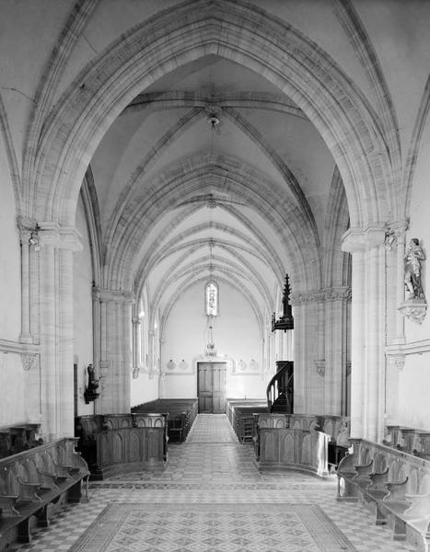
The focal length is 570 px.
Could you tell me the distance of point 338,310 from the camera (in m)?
17.2

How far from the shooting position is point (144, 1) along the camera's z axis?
10.3 meters

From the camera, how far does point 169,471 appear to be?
1252cm

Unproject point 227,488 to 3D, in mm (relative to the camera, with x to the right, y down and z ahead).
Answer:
(239, 3928, 10609)

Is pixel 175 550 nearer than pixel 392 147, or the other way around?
pixel 175 550

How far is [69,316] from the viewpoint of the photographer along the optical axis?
1054cm

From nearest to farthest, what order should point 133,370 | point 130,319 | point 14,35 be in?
point 14,35 < point 130,319 < point 133,370

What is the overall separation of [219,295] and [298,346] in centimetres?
1655

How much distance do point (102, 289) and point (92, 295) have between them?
403 millimetres

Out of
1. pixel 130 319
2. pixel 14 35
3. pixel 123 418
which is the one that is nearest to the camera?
pixel 14 35

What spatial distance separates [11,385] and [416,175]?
777cm

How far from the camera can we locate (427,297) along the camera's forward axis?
9.30 meters

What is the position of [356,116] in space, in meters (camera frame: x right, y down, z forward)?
(2.65, -2.98, 10.70)

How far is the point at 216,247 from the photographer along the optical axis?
95.3 feet

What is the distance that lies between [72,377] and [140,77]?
5.86 meters

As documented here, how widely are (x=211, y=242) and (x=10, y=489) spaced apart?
2136cm

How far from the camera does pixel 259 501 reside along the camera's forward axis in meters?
9.46

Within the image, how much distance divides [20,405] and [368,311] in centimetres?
633

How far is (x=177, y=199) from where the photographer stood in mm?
18688

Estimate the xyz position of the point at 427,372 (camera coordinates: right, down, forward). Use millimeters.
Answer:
(3377, 1528, 9102)

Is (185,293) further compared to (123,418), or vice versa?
(185,293)

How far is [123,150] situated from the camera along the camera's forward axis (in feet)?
51.1

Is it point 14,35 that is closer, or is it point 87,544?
point 87,544
